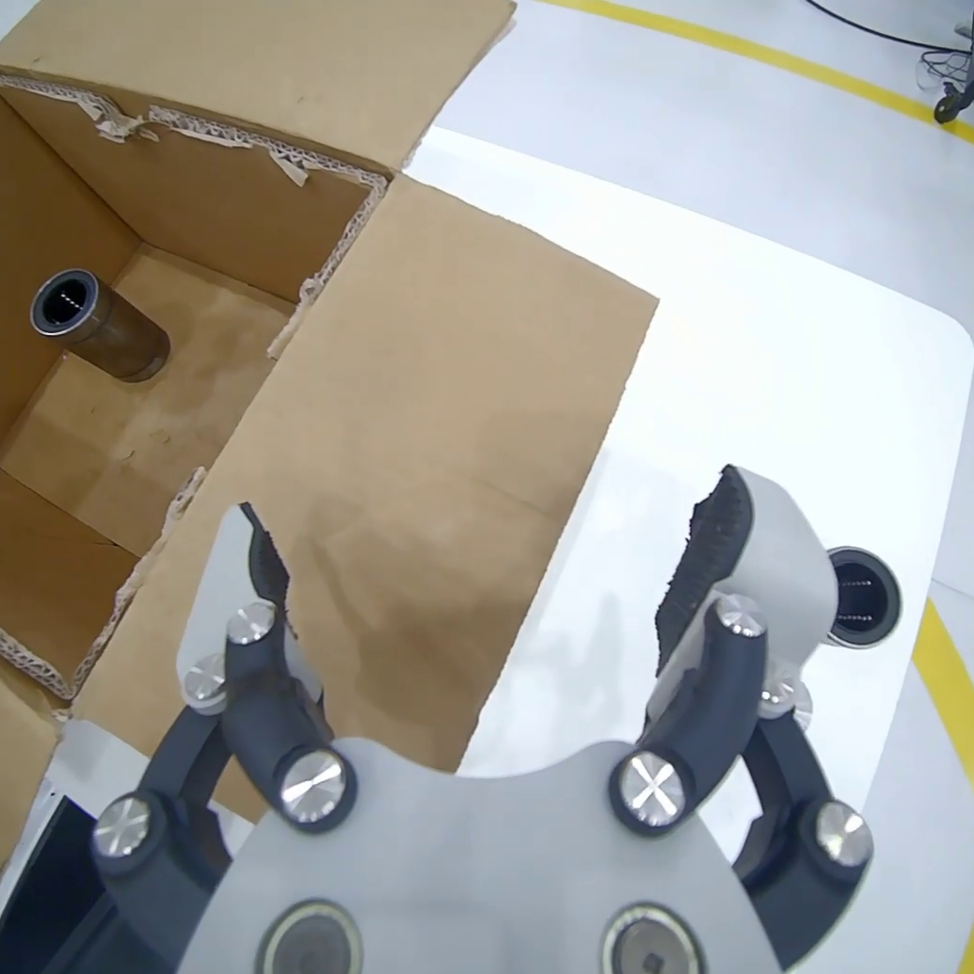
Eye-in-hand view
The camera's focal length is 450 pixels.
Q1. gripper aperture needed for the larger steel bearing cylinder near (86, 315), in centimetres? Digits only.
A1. 4.9

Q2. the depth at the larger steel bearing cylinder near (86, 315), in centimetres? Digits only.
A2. 27.0

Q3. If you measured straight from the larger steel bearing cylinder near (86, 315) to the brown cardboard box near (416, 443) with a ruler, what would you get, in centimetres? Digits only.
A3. 27.5

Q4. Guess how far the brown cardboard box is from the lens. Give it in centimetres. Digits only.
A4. 15.7

